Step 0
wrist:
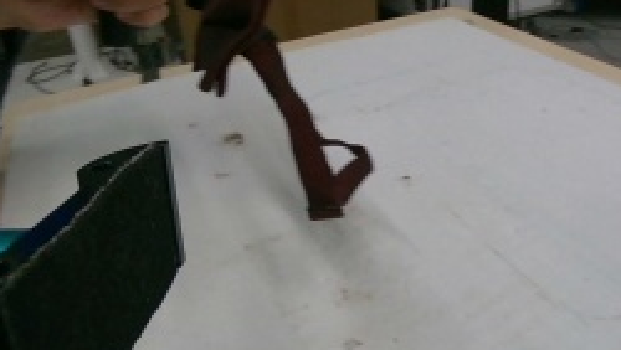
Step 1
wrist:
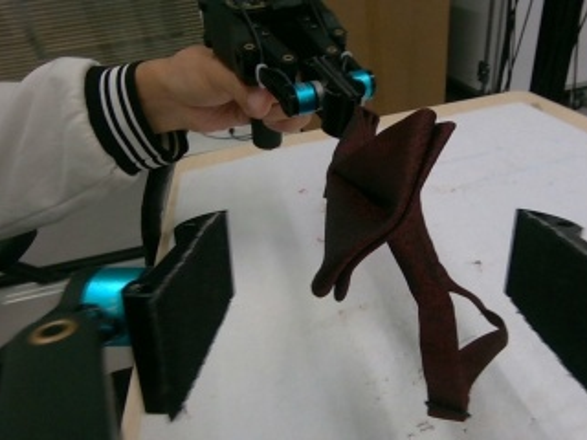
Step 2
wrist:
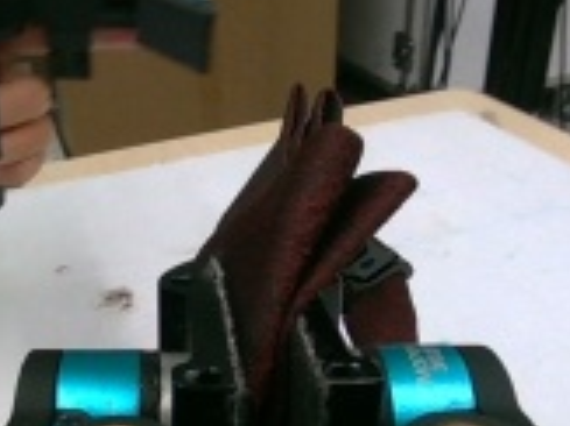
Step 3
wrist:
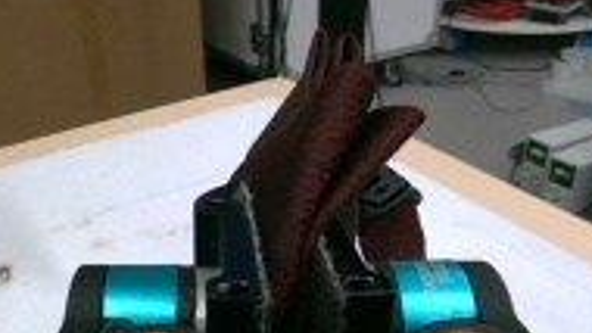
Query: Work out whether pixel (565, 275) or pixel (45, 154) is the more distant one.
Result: My answer is pixel (45, 154).
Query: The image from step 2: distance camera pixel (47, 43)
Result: Roughly 1.0 feet.
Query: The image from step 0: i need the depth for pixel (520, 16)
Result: Close to 8.0 feet.
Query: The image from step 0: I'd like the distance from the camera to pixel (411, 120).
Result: Roughly 1.5 feet from the viewpoint.
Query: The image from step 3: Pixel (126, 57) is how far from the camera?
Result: It's roughly 6.8 feet from the lens.
